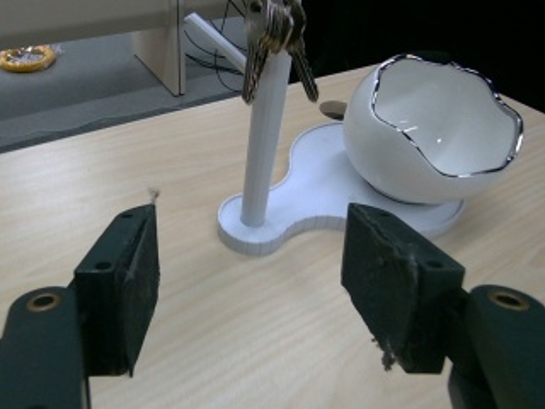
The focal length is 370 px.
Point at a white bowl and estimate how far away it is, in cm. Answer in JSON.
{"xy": [435, 132], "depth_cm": 34.6}
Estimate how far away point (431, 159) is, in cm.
34.6
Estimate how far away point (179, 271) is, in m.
0.28
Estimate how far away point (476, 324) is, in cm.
6.1
